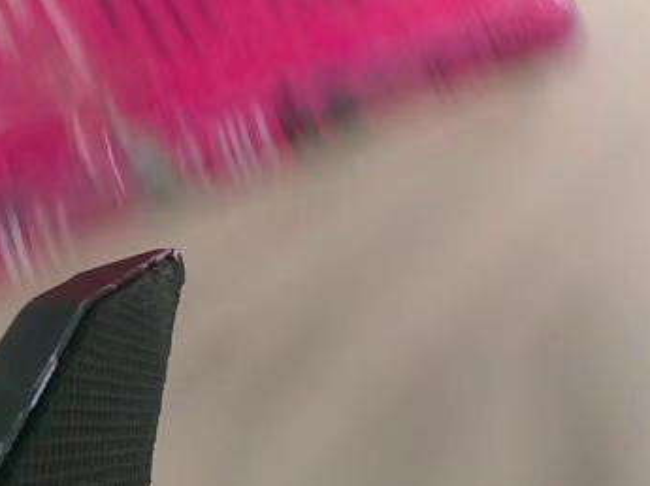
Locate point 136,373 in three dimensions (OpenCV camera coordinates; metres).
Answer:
(-0.021, 0.015, 0.086)

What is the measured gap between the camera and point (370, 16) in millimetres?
172

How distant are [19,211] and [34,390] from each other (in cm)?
9.5

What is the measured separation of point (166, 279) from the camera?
0.10m

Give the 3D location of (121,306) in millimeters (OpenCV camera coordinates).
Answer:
(-22, 7, 83)

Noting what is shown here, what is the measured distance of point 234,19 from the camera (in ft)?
0.56

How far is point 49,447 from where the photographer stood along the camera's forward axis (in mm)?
66

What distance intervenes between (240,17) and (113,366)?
11.2 cm

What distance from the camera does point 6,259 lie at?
156 millimetres

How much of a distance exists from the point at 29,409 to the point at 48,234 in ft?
0.33

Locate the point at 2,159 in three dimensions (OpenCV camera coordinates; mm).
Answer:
(-63, -17, 149)

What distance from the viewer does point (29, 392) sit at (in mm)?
66

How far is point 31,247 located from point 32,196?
0.01 m

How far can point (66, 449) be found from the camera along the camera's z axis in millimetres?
69

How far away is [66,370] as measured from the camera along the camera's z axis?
0.226ft

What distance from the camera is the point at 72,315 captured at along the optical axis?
0.07 meters
